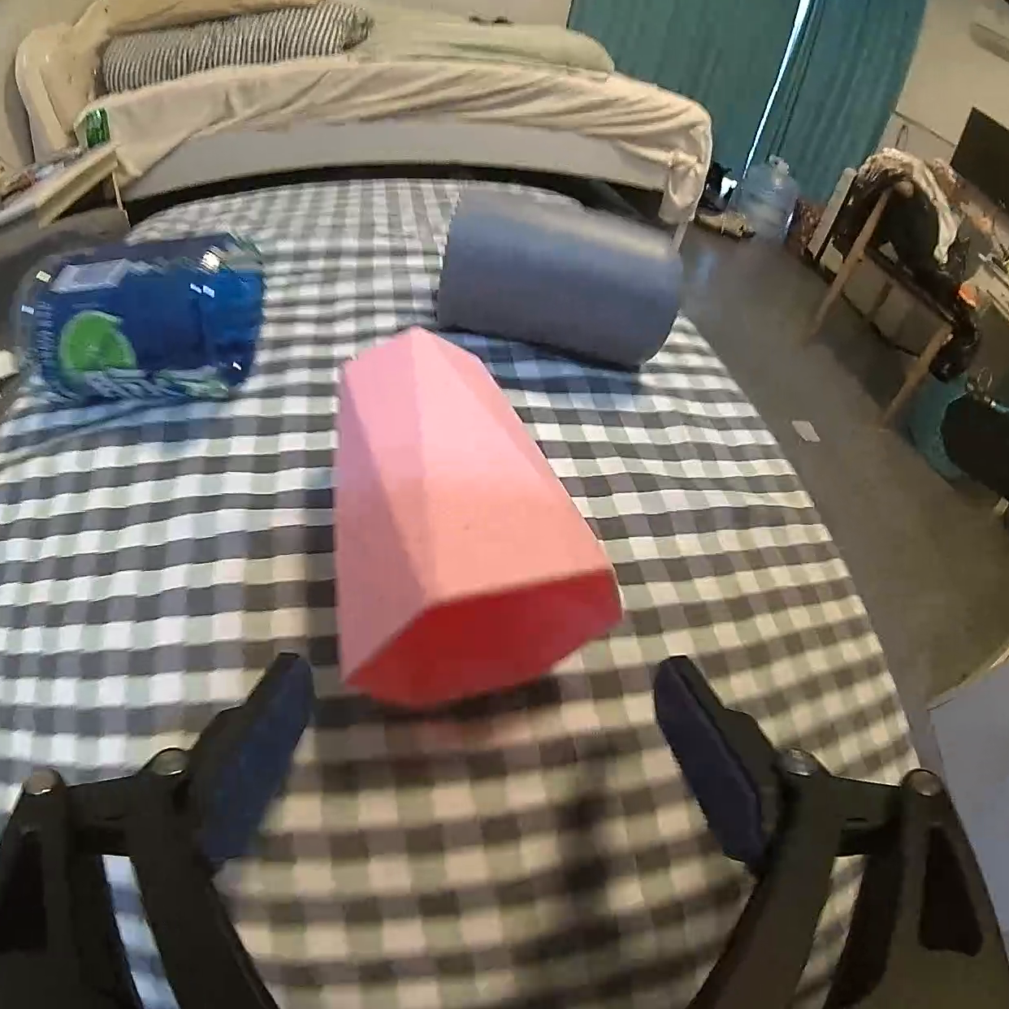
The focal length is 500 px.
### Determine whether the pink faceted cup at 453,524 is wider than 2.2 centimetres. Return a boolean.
True

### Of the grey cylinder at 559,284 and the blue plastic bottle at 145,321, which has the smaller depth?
The blue plastic bottle

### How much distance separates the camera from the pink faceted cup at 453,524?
10 centimetres

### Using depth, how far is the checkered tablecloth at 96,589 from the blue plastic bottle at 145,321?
10 centimetres

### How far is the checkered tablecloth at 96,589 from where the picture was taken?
13 centimetres

